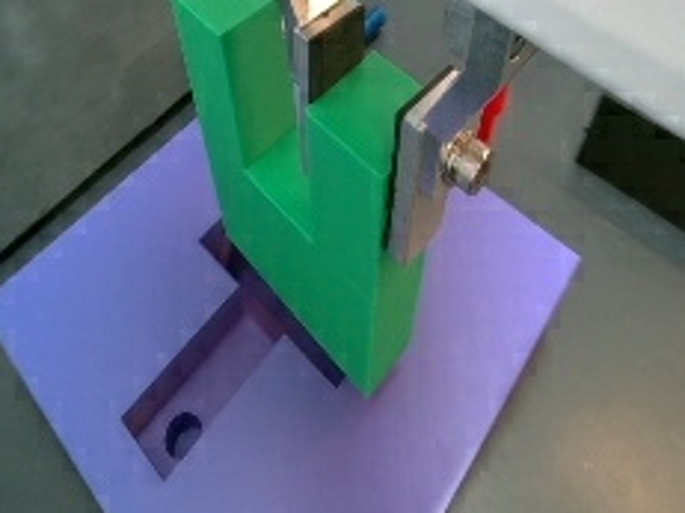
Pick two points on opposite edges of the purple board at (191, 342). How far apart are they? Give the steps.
Actual size ~ 23.7 cm
Edges: (35, 257), (455, 485)
Size in the image = sqrt((455 - 35)**2 + (485 - 257)**2) = 478 px
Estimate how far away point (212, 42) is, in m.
0.158
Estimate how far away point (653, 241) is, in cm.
32.4
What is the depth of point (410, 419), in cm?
21.3
